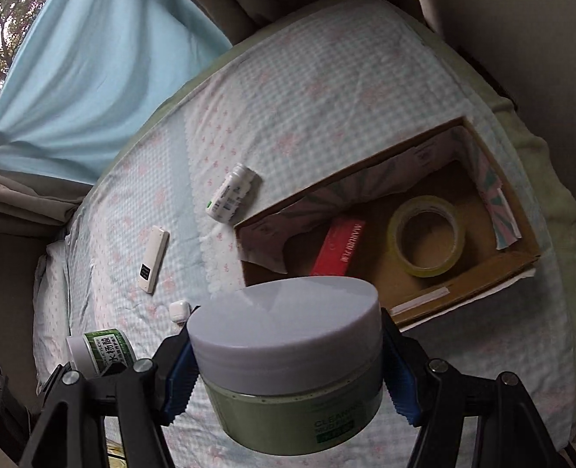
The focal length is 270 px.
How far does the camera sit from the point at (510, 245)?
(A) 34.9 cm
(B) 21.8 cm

(B) 21.8 cm

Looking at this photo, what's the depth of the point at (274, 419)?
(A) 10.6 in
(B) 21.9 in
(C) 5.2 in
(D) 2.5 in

(D) 2.5 in

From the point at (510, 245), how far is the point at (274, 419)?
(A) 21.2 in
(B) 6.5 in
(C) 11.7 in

(C) 11.7 in

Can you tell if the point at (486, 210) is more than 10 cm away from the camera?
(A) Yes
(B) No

(A) Yes

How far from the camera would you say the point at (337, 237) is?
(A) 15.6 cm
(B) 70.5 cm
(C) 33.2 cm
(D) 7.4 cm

(C) 33.2 cm

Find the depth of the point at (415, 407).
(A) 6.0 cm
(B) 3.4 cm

(A) 6.0 cm

